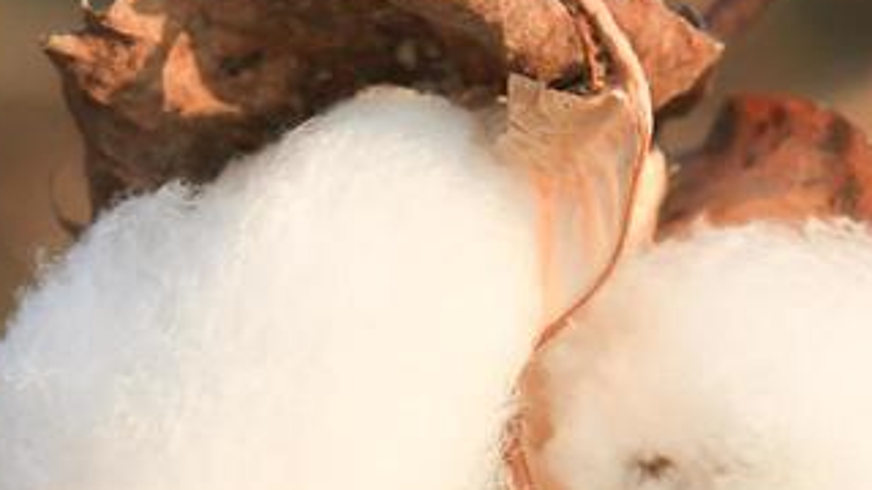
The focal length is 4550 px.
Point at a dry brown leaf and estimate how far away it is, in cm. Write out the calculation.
Location: (325, 36)
Edges: (58, 69), (712, 36)
Apparent size = √((712 - 58)² + (69 - 36)²) = 655 px
Real size ≈ 3.0 cm
Depth = focal length × real size / apparent size = 4550 × 3.0 / 655 = 20.8 cm
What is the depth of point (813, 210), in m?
0.206
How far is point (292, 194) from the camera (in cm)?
20.3
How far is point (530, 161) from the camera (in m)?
0.205
